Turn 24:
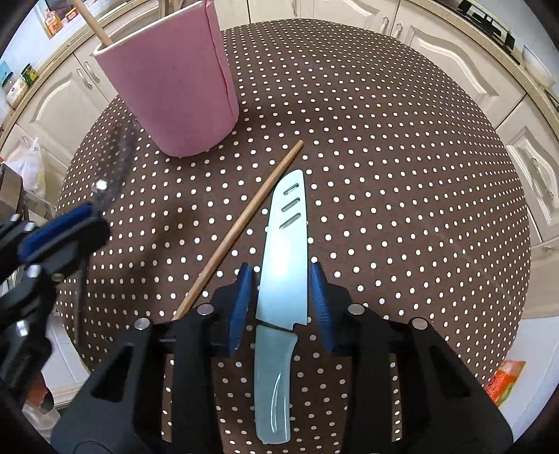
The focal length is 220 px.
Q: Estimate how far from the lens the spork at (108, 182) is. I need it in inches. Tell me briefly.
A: That's 6.0 inches.
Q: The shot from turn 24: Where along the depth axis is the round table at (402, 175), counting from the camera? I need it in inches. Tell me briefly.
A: I'd say 5.7 inches.
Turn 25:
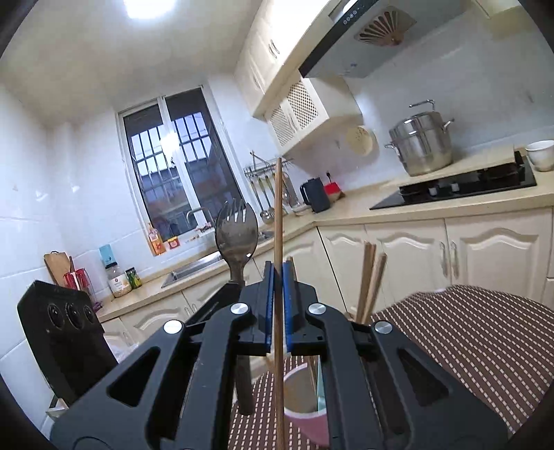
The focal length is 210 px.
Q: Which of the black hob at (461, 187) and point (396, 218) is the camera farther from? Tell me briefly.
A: Farther: point (396, 218)
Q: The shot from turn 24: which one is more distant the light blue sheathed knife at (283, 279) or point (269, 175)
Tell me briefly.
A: Point (269, 175) lies farther out.
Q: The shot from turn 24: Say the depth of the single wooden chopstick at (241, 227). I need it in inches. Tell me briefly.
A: The depth is 5.2 inches.
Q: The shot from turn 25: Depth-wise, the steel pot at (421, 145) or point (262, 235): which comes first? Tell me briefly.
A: The steel pot at (421, 145), it seems.
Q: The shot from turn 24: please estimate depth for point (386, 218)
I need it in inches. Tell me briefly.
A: Point (386, 218) sits about 5.2 inches away.
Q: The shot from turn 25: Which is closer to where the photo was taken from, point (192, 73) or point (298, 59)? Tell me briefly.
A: It looks like point (298, 59) is nearer.
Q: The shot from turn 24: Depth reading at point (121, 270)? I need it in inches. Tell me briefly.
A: Somewhere near 5.0 inches.
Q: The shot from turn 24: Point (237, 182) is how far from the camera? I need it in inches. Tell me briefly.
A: About 5.7 inches.
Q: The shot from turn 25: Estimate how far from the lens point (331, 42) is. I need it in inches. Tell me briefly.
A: It's 26.7 inches away.
